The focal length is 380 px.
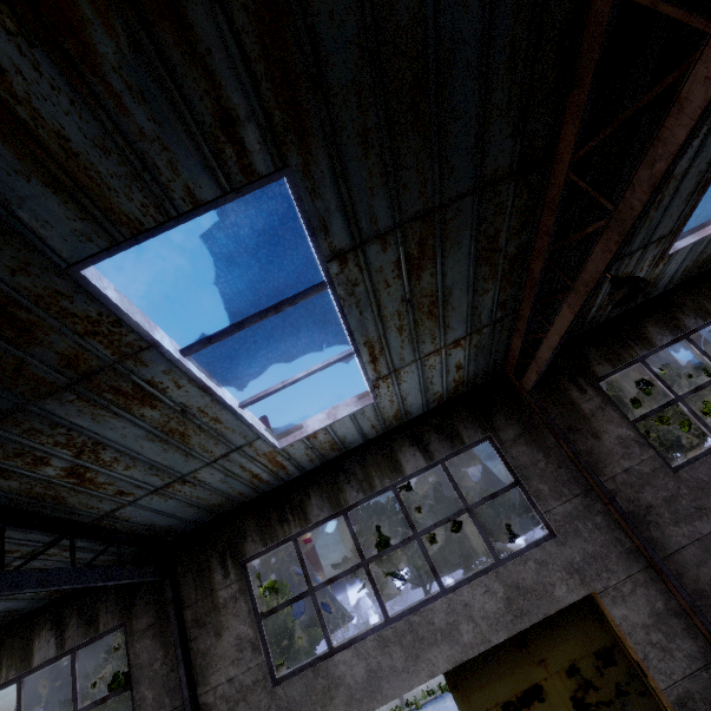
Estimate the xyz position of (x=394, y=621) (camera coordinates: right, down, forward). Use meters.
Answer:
(0.68, 4.65, 6.55)

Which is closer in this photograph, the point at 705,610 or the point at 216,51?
the point at 216,51

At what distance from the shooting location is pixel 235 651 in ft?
22.0

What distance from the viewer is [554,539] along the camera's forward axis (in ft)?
21.8

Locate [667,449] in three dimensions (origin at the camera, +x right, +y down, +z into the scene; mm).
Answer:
(23126, 6981, 27874)

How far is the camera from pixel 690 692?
550 cm

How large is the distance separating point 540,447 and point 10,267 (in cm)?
811

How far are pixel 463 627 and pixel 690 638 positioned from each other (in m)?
3.37

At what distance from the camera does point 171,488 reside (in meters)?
6.28

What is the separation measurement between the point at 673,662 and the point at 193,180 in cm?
897

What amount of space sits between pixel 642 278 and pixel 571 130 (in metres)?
1.73

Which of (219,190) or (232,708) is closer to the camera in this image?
(219,190)

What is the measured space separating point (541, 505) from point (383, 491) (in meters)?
2.93

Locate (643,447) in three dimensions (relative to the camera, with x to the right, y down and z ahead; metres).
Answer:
(5.41, 1.73, 7.08)

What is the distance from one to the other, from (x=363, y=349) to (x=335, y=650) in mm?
5316

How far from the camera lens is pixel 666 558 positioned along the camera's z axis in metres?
6.26

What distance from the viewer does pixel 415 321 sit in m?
5.52

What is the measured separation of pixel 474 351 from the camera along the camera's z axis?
275 inches

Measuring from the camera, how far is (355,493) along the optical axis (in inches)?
299

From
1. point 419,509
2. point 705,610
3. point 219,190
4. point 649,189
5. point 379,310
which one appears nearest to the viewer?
point 219,190

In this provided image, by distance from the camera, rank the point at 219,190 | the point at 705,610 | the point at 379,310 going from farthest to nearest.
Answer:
the point at 705,610 > the point at 379,310 > the point at 219,190

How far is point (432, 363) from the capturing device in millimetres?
6668

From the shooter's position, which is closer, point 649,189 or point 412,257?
point 649,189
